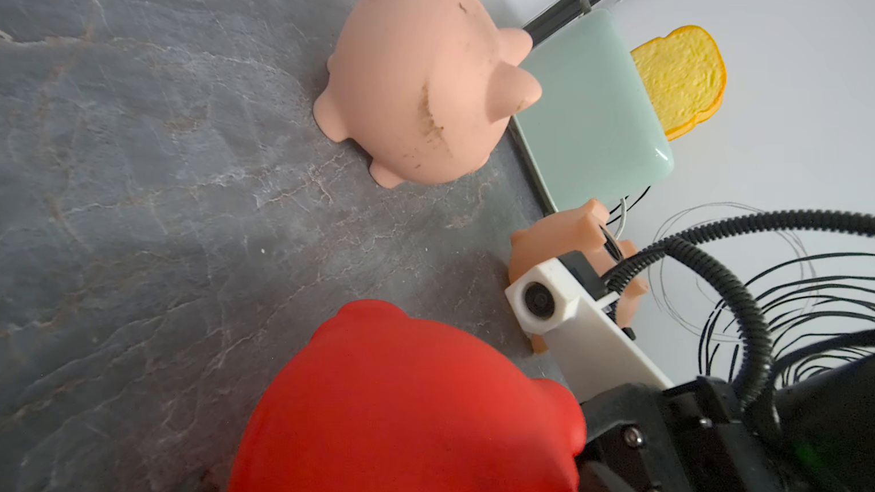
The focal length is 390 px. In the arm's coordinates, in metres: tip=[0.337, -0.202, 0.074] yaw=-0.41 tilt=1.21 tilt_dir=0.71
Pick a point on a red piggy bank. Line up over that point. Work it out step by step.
Red piggy bank: at (402, 461)
Going straight down, the gripper lands at: (395, 473)
Error right in the picture ≈ -0.011 m
Error up in the picture ≈ 0.002 m
Picture right, in the arm's axes = (cos(yaw), sin(yaw)) = (cos(-0.41), sin(-0.41)) = (0.917, -0.399)
Picture up, in the arm's axes = (-sin(yaw), cos(yaw)) = (0.399, 0.917)
Move = error right × picture right + error up × picture up = -0.011 × (0.917, -0.399) + 0.002 × (0.399, 0.917) = (-0.009, 0.006) m
Goal = tip + move = (0.337, -0.202) + (-0.009, 0.006) = (0.328, -0.196) m
Distance to move = √((-0.009)² + 0.006²) = 0.011 m
Lined up before the move (within 0.02 m)? 0.011 < 0.02, so yes
